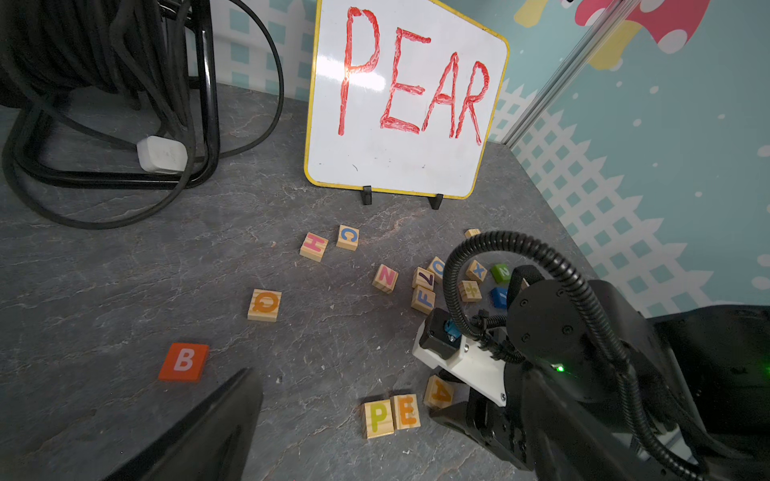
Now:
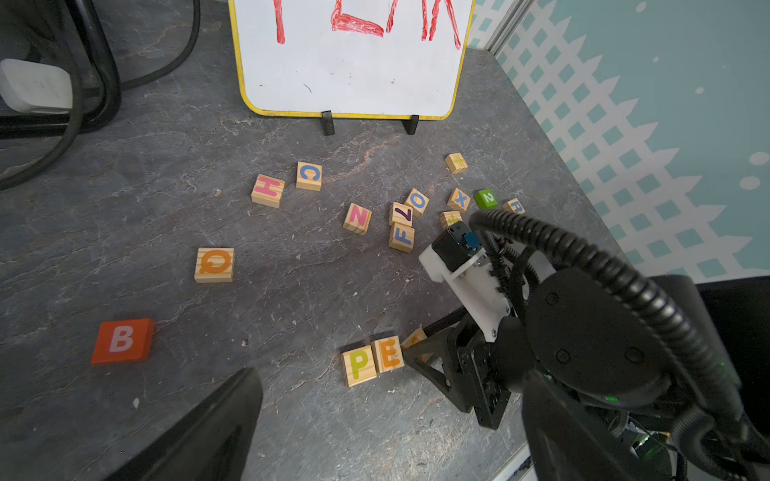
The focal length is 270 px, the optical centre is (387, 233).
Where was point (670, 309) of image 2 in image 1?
moved
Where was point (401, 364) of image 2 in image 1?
[417, 424]
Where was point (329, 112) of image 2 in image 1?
[369, 187]
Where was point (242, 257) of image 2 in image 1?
[285, 302]
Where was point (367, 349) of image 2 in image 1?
[386, 403]
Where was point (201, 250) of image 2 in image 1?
[256, 291]
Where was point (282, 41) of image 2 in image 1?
[341, 133]
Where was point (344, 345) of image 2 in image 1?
[365, 397]
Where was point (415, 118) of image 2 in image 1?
[440, 196]
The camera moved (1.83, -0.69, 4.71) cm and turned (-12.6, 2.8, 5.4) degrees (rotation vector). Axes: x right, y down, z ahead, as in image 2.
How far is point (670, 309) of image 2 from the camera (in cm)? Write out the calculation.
Match in image 1: it moved, so can't triangulate
Depth ≈ 8.8 cm
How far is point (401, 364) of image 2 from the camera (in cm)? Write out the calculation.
Match in image 1: (417, 424)
Lens distortion: small, but non-square pixels can throw off triangulation
Depth ≈ 28.8 cm
